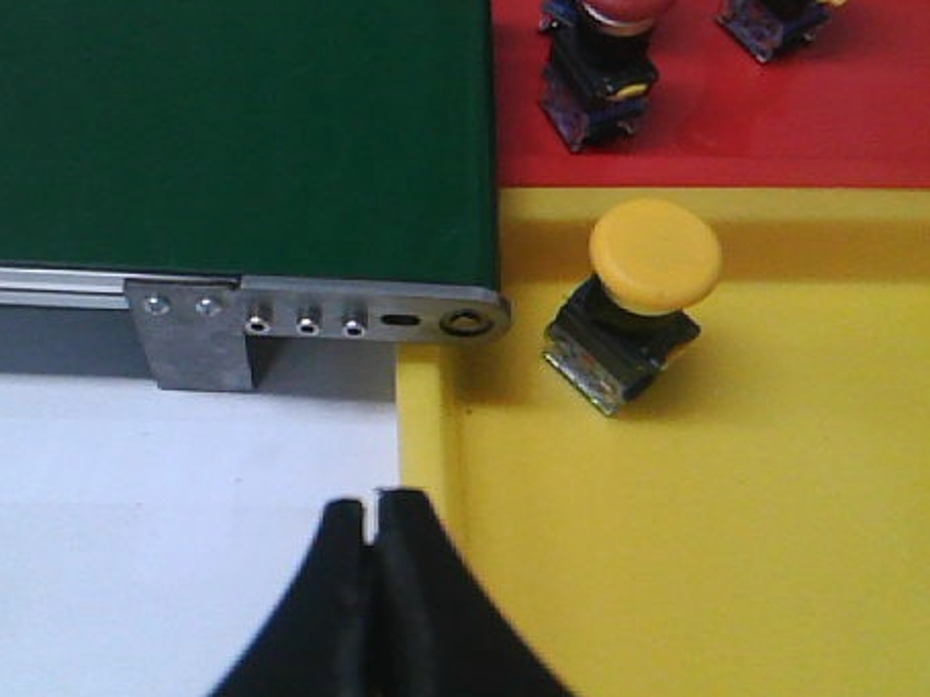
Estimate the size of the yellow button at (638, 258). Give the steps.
Real span ~ 3.7 cm
Opposite edges: (593, 270), (716, 239)
Span in the image = sqrt((716 - 593)**2 + (270 - 239)**2) = 127 px
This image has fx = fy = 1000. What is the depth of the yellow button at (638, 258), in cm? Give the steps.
Distance = focal length * real span / span in the image = 1000 * 3.7 / 127 = 29.1 cm
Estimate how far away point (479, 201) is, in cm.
31.0
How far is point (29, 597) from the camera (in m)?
0.32
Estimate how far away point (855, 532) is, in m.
0.33
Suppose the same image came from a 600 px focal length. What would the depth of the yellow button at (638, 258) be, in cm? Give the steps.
Distance = focal length * real span / span in the image = 600 * 3.7 / 127 = 17.5 cm
